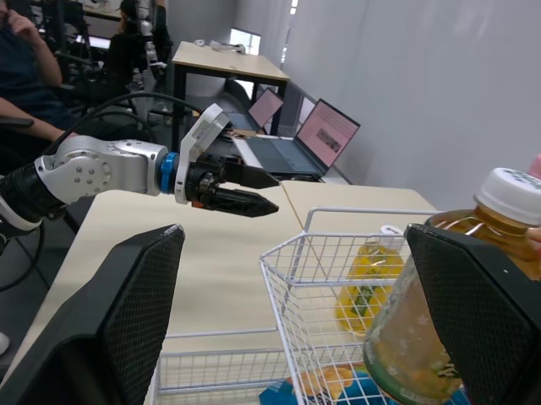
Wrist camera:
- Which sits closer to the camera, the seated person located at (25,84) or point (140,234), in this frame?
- point (140,234)
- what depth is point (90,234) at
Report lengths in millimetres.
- approximately 520 mm
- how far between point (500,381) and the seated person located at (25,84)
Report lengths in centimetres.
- approximately 133.3 cm
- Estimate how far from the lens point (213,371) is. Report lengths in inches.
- approximately 15.0 in
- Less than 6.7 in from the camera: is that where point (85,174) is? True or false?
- false
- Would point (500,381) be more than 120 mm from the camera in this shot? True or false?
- false
